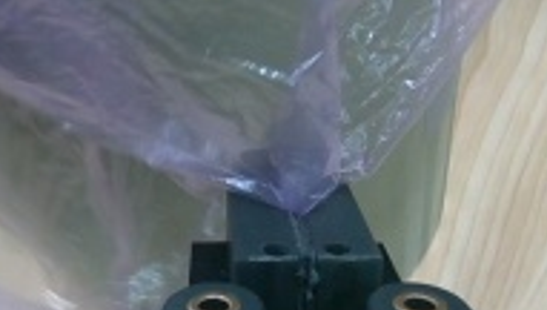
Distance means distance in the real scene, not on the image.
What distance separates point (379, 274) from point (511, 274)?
6.27 inches

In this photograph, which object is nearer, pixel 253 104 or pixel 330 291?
pixel 330 291

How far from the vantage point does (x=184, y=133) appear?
0.413 feet

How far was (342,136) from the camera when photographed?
0.406 ft

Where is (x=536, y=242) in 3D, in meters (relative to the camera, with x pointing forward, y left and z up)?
(0.234, -0.097, -0.033)

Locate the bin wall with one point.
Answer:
[98, 205]

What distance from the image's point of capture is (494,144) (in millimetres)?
272

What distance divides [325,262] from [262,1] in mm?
48

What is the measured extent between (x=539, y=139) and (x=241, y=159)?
18.7 cm

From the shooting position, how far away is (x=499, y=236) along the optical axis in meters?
0.24

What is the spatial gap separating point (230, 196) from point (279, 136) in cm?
1.5

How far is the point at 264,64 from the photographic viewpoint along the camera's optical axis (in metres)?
0.11

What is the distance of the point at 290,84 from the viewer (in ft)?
0.38

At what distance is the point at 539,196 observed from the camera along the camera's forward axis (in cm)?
24.9

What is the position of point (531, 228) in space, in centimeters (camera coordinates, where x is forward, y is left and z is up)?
(23.9, -9.7, -2.8)

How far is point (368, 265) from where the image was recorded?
8.7 cm
